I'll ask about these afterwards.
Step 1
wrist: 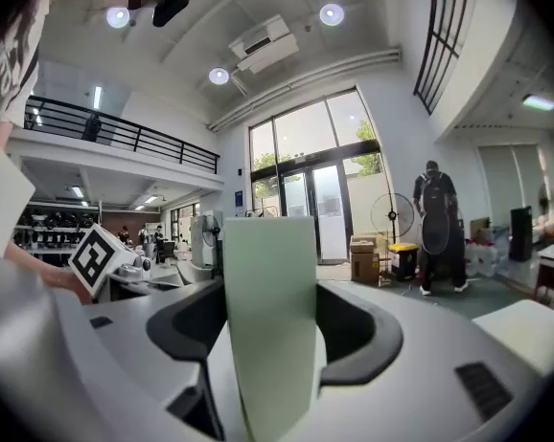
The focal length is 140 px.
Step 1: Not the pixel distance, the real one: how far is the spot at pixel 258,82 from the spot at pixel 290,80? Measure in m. 1.39 metres.
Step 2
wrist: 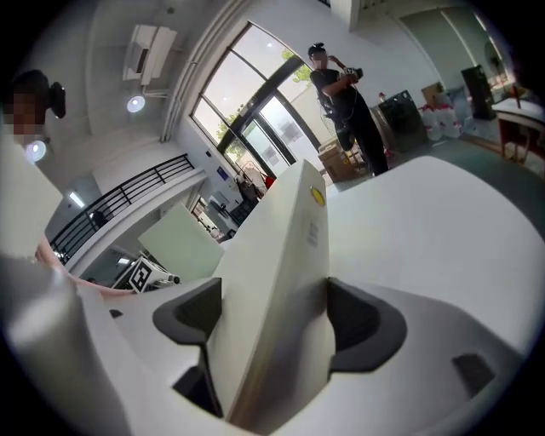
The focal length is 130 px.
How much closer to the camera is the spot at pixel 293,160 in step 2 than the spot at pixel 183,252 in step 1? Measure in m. 1.83 metres.
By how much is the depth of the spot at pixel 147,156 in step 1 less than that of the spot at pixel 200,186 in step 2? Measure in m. 2.54 metres.
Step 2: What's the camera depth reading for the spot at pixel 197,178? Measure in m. 4.07 metres.
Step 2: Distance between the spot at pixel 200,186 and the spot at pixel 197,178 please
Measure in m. 0.86 metres.
